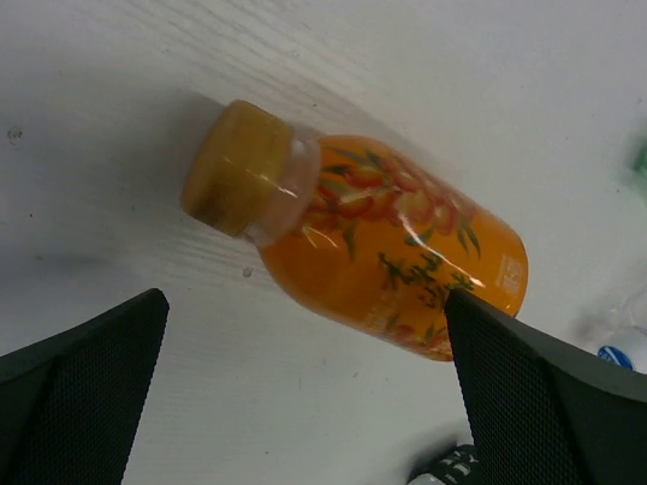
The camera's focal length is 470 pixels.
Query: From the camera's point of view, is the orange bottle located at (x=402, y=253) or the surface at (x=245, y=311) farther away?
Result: The surface at (x=245, y=311)
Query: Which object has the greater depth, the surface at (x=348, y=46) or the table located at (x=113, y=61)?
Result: The surface at (x=348, y=46)
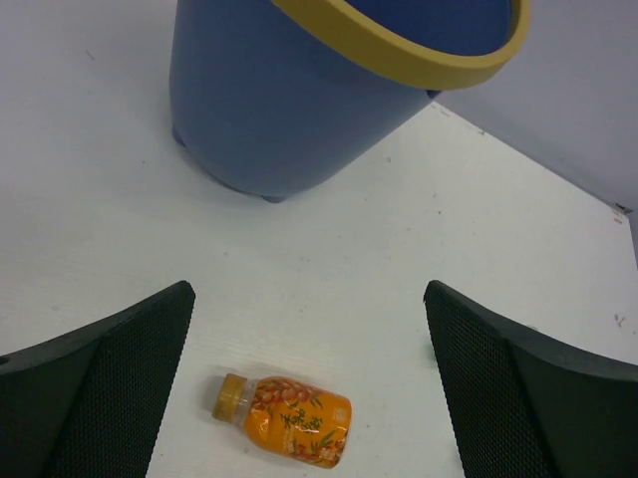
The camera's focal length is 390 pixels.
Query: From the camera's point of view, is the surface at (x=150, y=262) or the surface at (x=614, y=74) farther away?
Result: The surface at (x=614, y=74)
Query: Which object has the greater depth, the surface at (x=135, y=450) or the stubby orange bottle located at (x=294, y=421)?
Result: The stubby orange bottle located at (x=294, y=421)
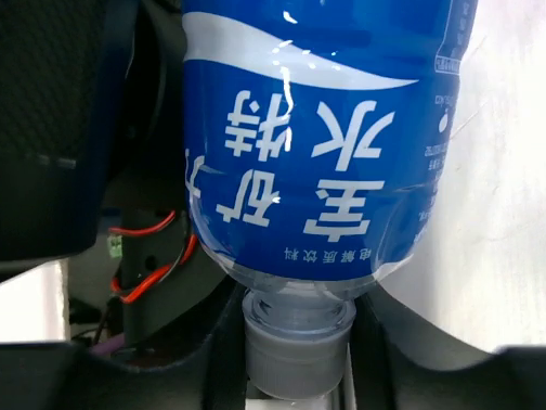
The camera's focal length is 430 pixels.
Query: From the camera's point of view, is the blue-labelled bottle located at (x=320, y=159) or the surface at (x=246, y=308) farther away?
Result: The surface at (x=246, y=308)
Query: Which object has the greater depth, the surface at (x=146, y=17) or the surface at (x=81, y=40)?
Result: The surface at (x=146, y=17)
